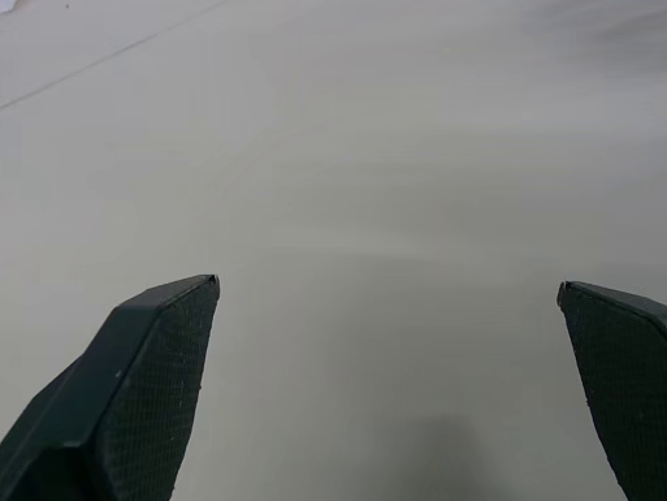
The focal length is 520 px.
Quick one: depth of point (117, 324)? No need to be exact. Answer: 3 inches
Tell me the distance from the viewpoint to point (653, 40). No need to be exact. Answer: 9 inches
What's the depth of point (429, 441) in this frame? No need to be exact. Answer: 4 inches
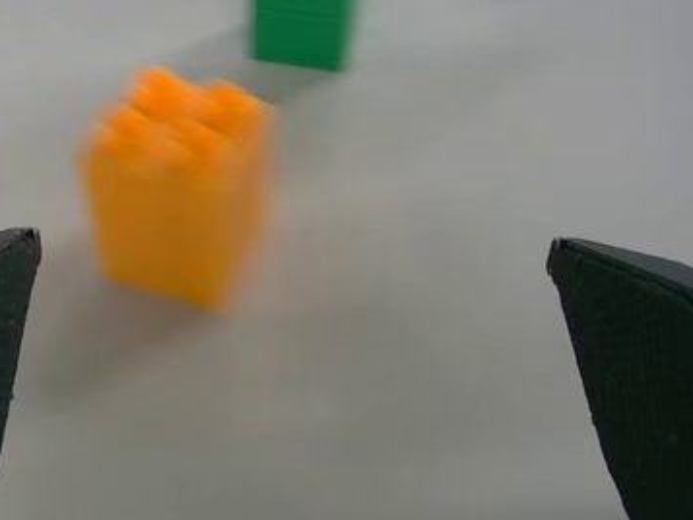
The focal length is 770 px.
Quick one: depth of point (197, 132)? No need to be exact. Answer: 6 inches
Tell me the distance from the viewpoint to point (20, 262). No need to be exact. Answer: 4 inches
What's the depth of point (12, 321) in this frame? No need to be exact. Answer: 3 inches
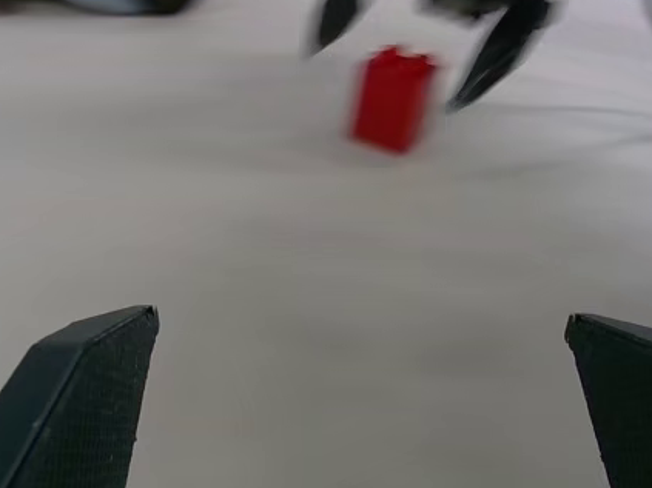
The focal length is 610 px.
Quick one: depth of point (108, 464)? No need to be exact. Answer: 3 inches
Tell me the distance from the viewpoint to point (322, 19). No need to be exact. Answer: 13 inches
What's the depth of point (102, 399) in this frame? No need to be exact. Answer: 3 inches
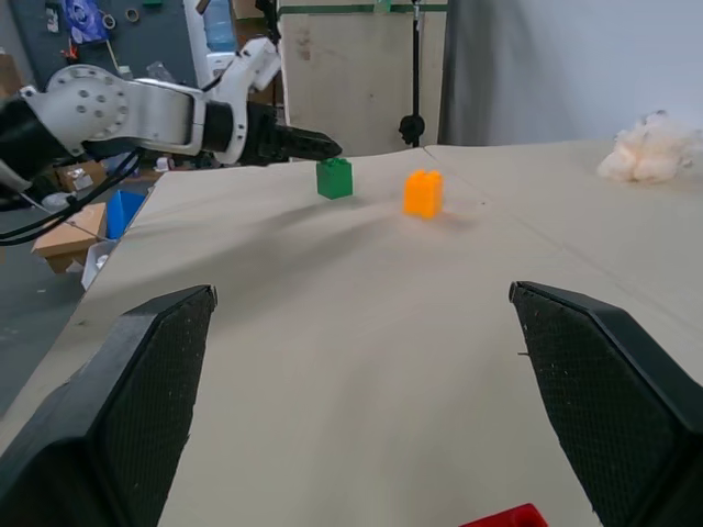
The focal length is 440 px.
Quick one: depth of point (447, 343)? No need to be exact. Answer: 10 inches
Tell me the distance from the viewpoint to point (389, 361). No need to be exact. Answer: 10 inches
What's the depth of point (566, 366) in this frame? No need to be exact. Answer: 3 inches
